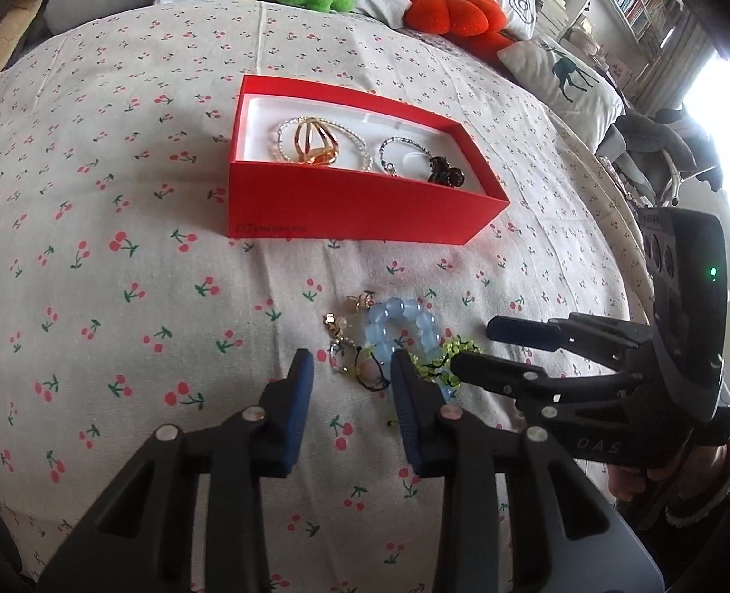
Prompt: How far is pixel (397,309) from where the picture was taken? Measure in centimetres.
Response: Around 16.6 cm.

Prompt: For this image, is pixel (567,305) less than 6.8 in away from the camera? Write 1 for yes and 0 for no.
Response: 0

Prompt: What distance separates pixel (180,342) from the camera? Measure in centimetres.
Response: Around 11.3 cm.

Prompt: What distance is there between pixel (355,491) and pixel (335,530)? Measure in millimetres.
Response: Around 22 mm.

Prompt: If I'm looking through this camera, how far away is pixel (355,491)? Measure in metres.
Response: Around 0.115 m.

